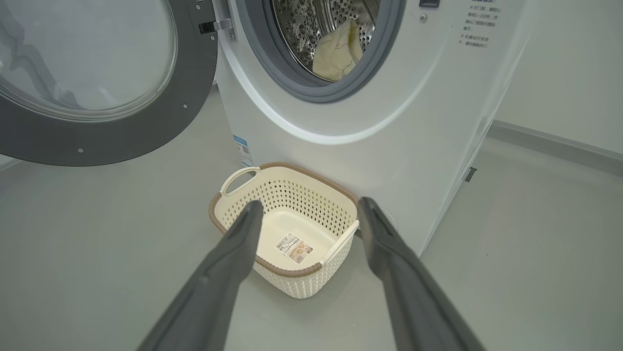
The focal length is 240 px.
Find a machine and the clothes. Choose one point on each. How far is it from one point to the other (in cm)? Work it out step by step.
Machine: at (389, 136), depth ≈ 37.3 cm
Clothes: at (336, 51), depth ≈ 51.2 cm
Offset across the image ≈ 21.2 cm
Depth offset = 51.2 - 37.3 = 13.9 cm
Total distance = √(offset across the image² + depth offset²) = √(21.2² + 13.9²) = 25.4 cm
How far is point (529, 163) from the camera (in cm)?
76.9
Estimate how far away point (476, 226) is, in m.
0.59
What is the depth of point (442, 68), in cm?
27.7
